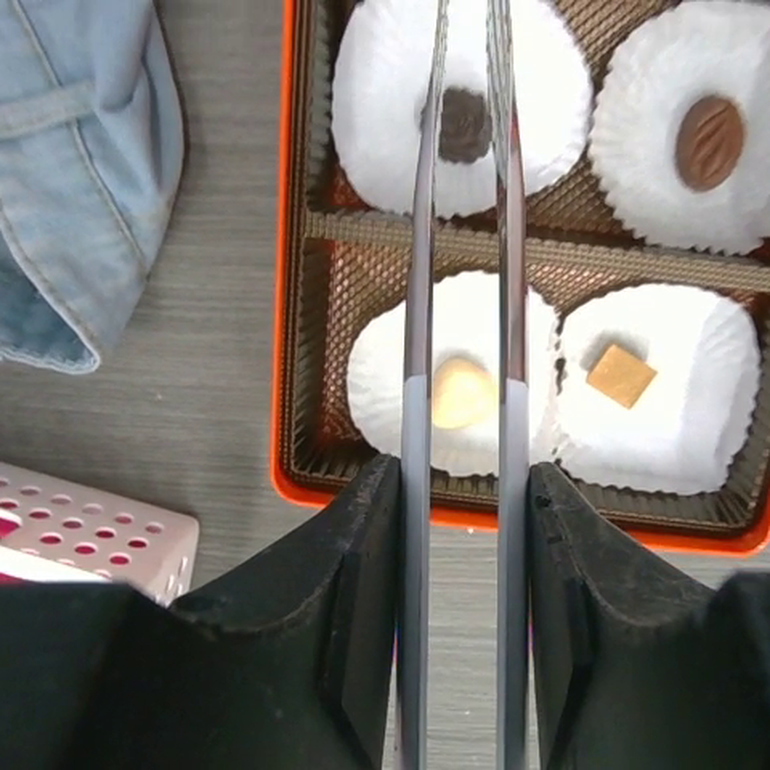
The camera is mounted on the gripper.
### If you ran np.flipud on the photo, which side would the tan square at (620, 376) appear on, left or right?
right

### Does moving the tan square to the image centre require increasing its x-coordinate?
no

